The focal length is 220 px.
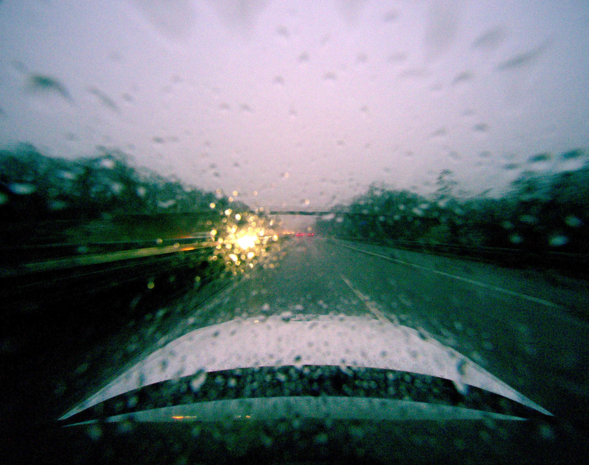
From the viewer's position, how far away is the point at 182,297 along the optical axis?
528 cm

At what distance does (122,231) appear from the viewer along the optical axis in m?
33.8

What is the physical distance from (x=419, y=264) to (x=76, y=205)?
1663 inches

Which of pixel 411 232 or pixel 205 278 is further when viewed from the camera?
pixel 411 232

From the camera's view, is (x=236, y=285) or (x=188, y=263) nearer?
(x=236, y=285)

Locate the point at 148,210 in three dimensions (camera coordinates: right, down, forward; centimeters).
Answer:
(-2898, -391, 4261)

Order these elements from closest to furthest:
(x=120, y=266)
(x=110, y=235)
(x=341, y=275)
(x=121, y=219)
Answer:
(x=120, y=266), (x=341, y=275), (x=110, y=235), (x=121, y=219)

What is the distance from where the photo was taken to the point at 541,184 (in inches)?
1269

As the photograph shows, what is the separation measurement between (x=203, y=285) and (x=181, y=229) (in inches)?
1617

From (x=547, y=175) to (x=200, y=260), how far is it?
45.9 meters

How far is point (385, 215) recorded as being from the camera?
43099 mm

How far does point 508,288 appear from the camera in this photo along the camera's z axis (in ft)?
19.6

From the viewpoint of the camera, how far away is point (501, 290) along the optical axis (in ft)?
18.8

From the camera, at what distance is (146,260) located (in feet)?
20.1

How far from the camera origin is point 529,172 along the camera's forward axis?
32.0 metres

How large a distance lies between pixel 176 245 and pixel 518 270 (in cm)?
1283

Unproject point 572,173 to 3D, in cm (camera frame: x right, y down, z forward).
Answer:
(4712, -976, 3794)

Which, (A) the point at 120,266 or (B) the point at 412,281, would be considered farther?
(B) the point at 412,281

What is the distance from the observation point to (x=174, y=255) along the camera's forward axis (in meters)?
7.42

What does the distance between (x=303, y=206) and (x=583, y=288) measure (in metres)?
37.6

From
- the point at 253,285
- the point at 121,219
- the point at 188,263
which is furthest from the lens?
the point at 121,219

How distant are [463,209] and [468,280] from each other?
36.8 meters

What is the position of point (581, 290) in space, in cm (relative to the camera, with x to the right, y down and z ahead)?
(728, 151, 568)
